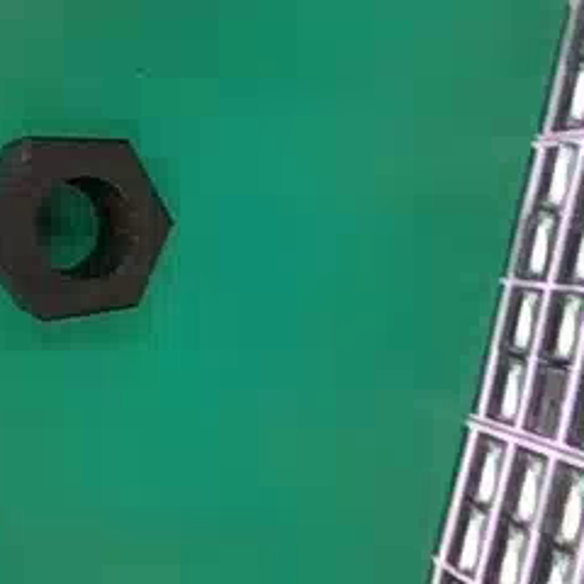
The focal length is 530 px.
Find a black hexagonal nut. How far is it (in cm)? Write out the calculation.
Position in the image: (93, 164)
Opposite edges: (30, 311), (112, 140)
Span in the image = √((112 − 30)² + (311 − 140)²) = 190 px
True span ≈ 9.2 cm
Depth = focal length × true span ÷ span in the image = 530 × 9.2 ÷ 190 = 25.7 cm
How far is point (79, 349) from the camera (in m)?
0.314
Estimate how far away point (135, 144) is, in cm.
31.8
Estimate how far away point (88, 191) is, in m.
0.294
